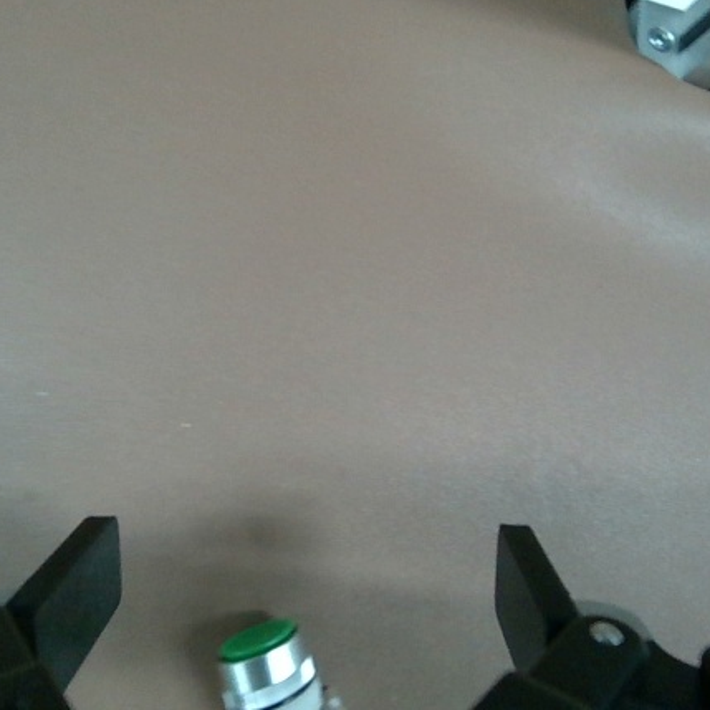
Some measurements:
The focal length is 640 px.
<question>Determine the axial distance between the fingertips and the green button at pixel column 254, row 642. [inches]</question>
<answer>1.0 inches.</answer>
<question>Distance and direction, both horizontal and vertical, from the gripper's aim to the green button at pixel column 254, row 642 (inches)?</question>
<answer>0.7 inches to the left, 1.5 inches down.</answer>
